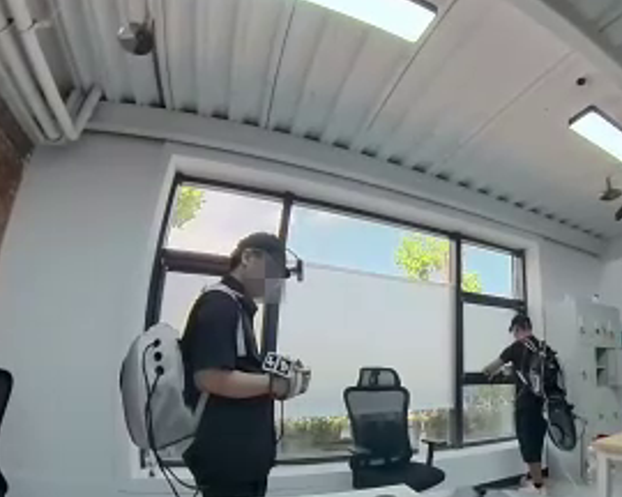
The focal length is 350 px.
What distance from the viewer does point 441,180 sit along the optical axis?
309.7 cm

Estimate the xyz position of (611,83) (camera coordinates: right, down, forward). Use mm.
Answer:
(1698, -1172, 1576)

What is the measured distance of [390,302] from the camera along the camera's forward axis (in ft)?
10.05

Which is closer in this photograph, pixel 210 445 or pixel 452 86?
pixel 210 445

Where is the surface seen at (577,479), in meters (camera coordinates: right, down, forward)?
(2.129, 2.010, 1.924)

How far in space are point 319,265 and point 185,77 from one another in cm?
171.8

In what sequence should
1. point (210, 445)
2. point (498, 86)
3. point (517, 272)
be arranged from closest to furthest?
point (210, 445), point (498, 86), point (517, 272)

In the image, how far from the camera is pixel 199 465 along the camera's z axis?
3.471 ft

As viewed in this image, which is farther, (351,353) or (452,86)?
(351,353)

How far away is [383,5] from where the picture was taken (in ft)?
4.50

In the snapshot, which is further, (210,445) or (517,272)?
(517,272)

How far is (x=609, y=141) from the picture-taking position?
1.58 metres

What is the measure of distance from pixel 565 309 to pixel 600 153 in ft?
4.92

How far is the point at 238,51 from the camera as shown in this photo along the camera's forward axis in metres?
2.23

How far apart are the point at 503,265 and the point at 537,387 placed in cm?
164.3

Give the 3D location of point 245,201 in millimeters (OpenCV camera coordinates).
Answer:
(-548, -391, 3147)

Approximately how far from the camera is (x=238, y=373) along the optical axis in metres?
1.10

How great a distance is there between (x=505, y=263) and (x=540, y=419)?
1.88 m

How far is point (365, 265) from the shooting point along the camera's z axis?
10.315ft

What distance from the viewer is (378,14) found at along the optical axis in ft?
4.66

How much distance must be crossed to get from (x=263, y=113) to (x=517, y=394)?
295.4cm

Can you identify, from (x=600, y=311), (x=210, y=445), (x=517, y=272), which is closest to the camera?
(x=210, y=445)

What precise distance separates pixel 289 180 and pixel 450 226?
1.57m
